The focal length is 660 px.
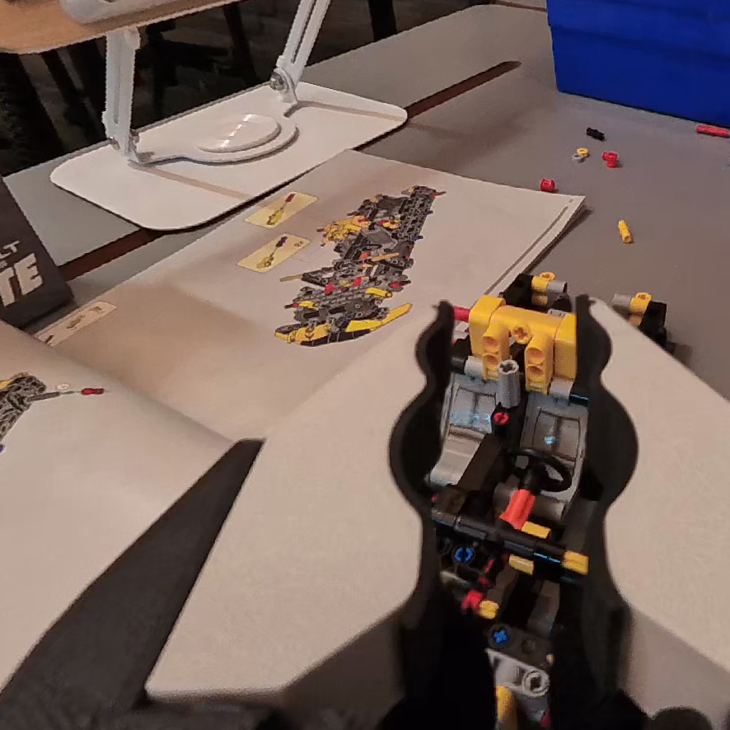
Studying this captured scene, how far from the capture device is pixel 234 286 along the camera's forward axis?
0.39 metres

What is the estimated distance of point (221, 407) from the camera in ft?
1.02

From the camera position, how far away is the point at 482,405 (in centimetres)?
23.8

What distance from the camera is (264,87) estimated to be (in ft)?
2.04

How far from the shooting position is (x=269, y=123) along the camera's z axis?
53.7cm

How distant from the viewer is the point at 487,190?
424 millimetres

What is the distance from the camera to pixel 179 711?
0.07m

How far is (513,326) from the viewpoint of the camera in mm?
220

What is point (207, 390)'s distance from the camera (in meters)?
0.32
